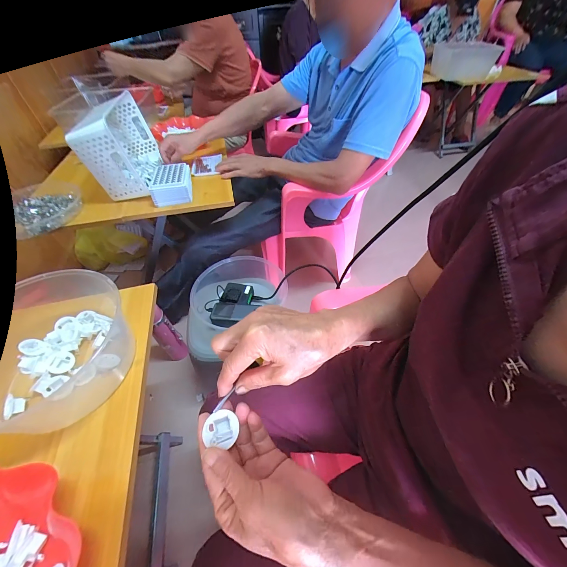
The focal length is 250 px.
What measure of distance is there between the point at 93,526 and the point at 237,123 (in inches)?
37.21

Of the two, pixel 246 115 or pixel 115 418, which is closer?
pixel 115 418

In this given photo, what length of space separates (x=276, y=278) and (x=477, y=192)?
1.894ft

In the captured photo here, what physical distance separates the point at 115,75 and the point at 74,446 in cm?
145.3

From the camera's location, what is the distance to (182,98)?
139.0 centimetres

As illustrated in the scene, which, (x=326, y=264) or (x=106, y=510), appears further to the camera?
(x=326, y=264)

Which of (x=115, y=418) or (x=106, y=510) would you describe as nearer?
(x=106, y=510)

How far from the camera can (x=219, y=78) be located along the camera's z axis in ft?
3.502

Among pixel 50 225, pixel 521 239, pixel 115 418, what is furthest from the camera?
pixel 50 225

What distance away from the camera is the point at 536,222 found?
0.517 ft

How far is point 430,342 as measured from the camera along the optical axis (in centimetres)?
21.9

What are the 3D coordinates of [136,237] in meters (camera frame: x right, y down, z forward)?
(-0.699, -0.219, 1.196)

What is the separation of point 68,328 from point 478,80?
8.055ft

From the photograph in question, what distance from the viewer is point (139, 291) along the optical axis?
0.510 metres

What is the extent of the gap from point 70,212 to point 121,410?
627mm

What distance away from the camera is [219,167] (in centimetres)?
79.5

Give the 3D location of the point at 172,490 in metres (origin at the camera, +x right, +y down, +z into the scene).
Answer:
(-0.302, 0.565, 0.684)

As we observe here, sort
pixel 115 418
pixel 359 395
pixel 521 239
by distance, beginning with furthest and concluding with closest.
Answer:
pixel 359 395
pixel 115 418
pixel 521 239

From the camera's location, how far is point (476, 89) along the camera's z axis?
1.947m

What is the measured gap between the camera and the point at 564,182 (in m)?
0.148

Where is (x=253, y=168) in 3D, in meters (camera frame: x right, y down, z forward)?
(-0.092, -0.355, 0.777)

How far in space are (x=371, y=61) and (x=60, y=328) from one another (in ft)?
2.902

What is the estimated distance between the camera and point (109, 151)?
603mm
